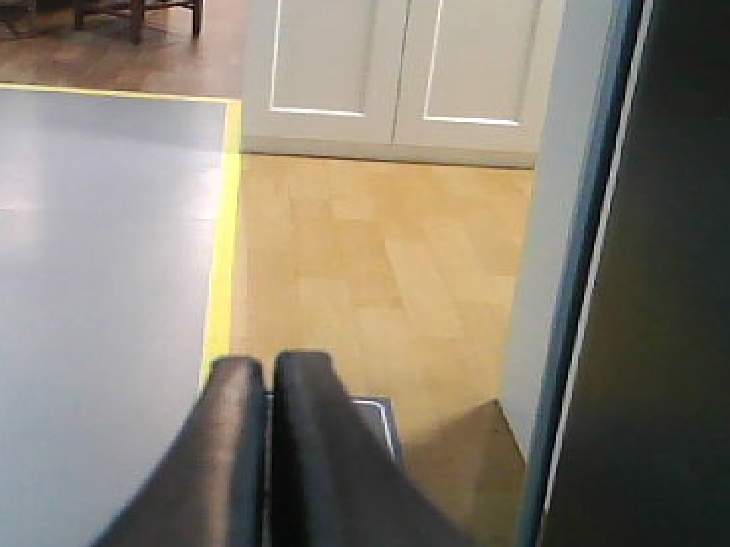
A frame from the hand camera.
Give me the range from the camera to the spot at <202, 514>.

0.08m

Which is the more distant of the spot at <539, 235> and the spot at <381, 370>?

the spot at <381, 370>

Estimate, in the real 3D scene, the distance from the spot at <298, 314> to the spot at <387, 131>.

1.12m

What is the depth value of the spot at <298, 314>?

2.17m

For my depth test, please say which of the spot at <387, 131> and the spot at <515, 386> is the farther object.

the spot at <387, 131>

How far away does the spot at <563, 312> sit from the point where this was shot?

0.94m

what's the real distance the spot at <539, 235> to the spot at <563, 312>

0.81m

